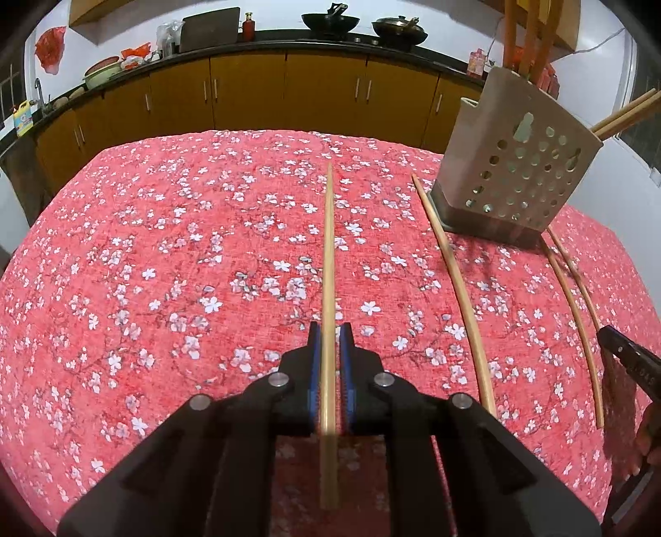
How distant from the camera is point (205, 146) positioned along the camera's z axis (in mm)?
257

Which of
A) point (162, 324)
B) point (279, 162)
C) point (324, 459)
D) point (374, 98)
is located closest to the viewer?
point (324, 459)

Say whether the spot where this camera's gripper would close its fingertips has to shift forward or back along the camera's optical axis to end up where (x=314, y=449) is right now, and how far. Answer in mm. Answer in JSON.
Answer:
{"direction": "back", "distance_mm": 37}

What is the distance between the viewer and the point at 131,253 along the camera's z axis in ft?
0.488

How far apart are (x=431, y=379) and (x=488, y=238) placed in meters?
0.153

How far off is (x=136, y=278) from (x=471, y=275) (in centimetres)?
24.0

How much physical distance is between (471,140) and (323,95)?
1.181 m

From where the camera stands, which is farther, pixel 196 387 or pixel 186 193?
pixel 186 193

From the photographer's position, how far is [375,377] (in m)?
0.075

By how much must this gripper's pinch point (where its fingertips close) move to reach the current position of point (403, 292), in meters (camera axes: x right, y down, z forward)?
(0.047, -0.020, 0.024)

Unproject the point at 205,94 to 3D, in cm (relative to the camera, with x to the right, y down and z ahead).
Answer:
(-63.6, -89.7, 95.4)

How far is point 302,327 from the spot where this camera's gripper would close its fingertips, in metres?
0.015

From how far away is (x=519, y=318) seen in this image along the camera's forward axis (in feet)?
0.490

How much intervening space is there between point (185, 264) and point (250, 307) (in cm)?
5.8

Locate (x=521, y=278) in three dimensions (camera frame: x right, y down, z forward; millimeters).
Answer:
(168, 8, 176)

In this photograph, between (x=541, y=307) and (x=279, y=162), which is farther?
(x=279, y=162)

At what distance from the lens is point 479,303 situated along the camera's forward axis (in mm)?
154

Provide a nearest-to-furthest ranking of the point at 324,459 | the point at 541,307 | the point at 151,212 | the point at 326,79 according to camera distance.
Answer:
1. the point at 324,459
2. the point at 541,307
3. the point at 151,212
4. the point at 326,79

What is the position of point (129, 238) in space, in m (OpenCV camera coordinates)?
(-0.162, -0.025, 0.157)

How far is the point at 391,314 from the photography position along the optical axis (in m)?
0.144

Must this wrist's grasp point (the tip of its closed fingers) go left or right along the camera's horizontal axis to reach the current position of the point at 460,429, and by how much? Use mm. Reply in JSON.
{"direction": "right", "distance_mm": 36}

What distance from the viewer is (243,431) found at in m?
0.053

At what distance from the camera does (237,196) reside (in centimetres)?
20.0

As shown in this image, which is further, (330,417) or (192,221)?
(192,221)

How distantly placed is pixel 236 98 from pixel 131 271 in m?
1.267

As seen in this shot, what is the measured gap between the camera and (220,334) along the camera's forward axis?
0.404 feet

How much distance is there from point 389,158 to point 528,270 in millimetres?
195
